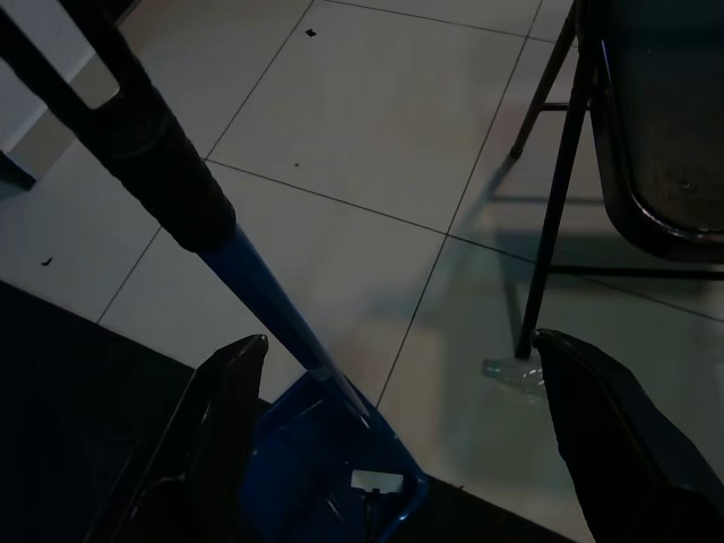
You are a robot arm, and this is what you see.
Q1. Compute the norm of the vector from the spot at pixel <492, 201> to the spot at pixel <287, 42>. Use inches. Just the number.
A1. 26.1

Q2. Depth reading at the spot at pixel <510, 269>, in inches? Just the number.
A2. 33.0

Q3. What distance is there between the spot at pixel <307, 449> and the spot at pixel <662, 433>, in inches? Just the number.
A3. 29.8

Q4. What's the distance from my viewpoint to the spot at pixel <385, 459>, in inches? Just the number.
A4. 29.1

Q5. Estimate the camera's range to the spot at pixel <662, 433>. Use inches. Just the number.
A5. 2.8

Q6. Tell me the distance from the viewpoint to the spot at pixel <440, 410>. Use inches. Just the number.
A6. 30.2

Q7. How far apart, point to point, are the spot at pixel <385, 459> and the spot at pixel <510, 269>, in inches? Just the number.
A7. 15.6

